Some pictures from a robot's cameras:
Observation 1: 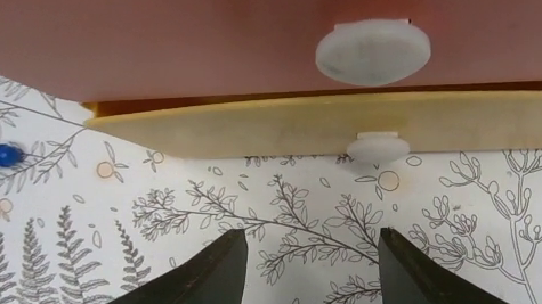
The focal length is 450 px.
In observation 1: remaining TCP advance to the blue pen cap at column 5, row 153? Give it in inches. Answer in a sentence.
Ignoring sideways offset, the blue pen cap at column 5, row 153 is ahead of the fingertips along the gripper's axis by 2.6 inches.
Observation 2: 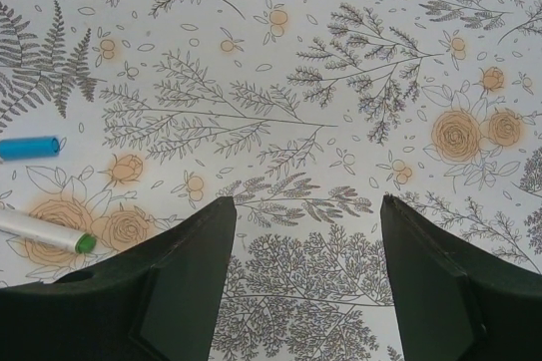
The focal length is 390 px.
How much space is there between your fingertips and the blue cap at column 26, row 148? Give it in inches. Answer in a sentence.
The distance separating the blue cap at column 26, row 148 from the fingertips is 7.7 inches.
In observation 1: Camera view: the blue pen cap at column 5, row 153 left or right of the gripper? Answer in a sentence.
Relative to the gripper, the blue pen cap at column 5, row 153 is on the left.
